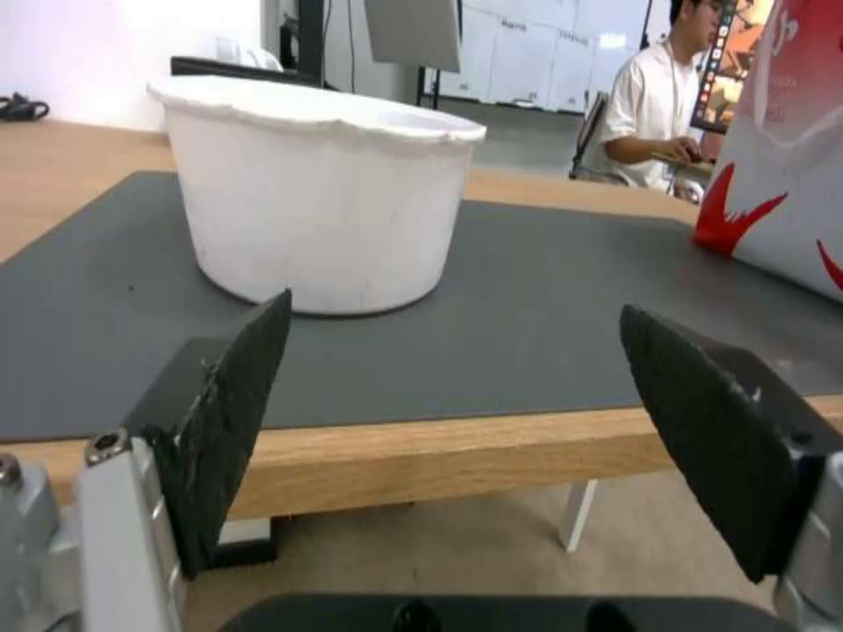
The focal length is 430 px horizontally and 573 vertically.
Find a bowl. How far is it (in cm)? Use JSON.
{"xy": [316, 193], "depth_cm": 25.8}
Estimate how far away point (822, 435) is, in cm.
7.7
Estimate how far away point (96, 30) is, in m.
0.67
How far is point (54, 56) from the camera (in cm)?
67.0
